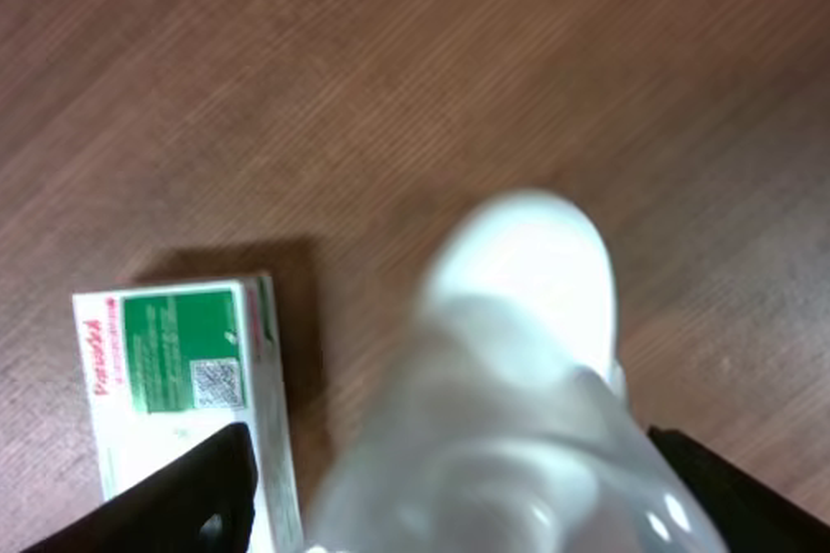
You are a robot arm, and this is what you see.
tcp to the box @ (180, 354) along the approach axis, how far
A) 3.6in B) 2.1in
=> B
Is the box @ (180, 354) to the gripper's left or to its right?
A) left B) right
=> A
